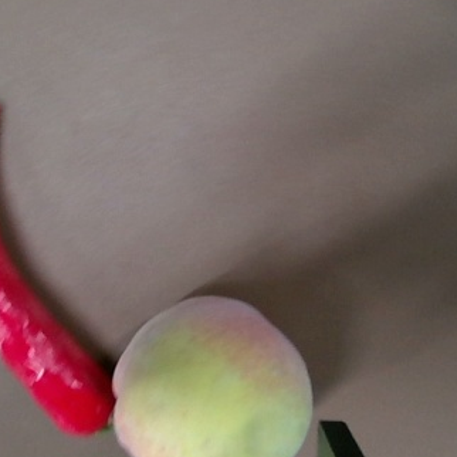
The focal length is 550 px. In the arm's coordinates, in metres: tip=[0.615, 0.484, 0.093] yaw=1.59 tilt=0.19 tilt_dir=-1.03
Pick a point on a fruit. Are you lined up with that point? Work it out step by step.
Fruit: at (213, 412)
Going straight down, the gripper lands at: (175, 392)
Offset right in the image ≈ 0.014 m
Offset up in the image ≈ -0.005 m
Image right, in the arm's axes = (cos(yaw), sin(yaw)) = (cos(1.59), sin(1.59)) = (-0.019, 1.000)
Image up, in the arm's axes = (-sin(yaw), cos(yaw)) = (-1.000, -0.019)
Move = offset right * image right + offset up * image up = 0.014 * (-0.019, 1.000) + (-0.005) * (-1.000, -0.019) = (0.005, 0.014) m
Target = tip + move = (0.615, 0.484) + (0.005, 0.014) = (0.620, 0.498) m
Length of the move = sqrt(0.005^2 + 0.014^2) = 0.015 m
Lined up (within 0.02 m)? 0.015 < 0.02, so yes
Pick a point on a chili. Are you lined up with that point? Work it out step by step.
Chili: at (37, 348)
Going straight down, the gripper lands at: (175, 392)
Offset right in the image ≈ -0.070 m
Offset up in the image ≈ -0.008 m (as if seen from straight overhead; perspective puts the point's pixel above the landing spot)
Image right, in the arm's axes = (cos(yaw), sin(yaw)) = (cos(1.59), sin(1.59)) = (-0.019, 1.000)
Image up, in the arm's axes = (-sin(yaw), cos(yaw)) = (-1.000, -0.019)
Move = offset right * image right + offset up * image up = -0.070 * (-0.019, 1.000) + (-0.008) * (-1.000, -0.019) = (0.009, -0.070) m
Target = tip + move = (0.615, 0.484) + (0.009, -0.070) = (0.624, 0.414) m
Length of the move = sqrt(0.009^2 + (-0.070)^2) = 0.071 m
Lined up (within 0.02 m)? 0.071 >= 0.02, so no
